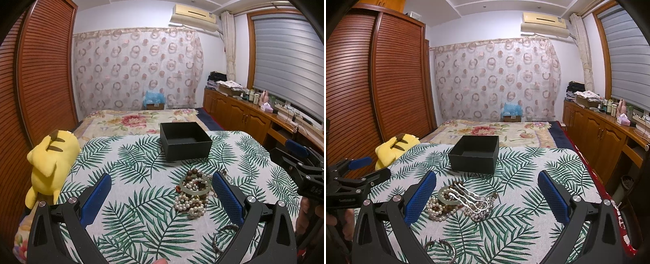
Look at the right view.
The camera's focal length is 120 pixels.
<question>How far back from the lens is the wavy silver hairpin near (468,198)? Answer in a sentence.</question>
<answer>The camera depth at the wavy silver hairpin near (468,198) is 25 cm.</answer>
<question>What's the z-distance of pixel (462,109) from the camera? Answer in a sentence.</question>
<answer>Pixel (462,109) sits 230 cm from the camera.</answer>
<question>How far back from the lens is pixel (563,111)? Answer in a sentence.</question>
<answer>The distance between the lens and pixel (563,111) is 201 cm.</answer>
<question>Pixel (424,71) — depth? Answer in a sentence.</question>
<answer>In this image, the depth of pixel (424,71) is roughly 118 cm.</answer>
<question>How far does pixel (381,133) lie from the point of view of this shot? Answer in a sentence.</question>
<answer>The range from the camera to pixel (381,133) is 72 cm.</answer>
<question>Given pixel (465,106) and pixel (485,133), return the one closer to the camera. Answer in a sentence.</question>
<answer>Of pixel (485,133) and pixel (465,106), the one nearer the lens is pixel (485,133).</answer>
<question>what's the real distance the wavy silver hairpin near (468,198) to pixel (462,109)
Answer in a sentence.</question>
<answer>Measured in 3D, the distance from the wavy silver hairpin near (468,198) to pixel (462,109) is 220 cm.</answer>
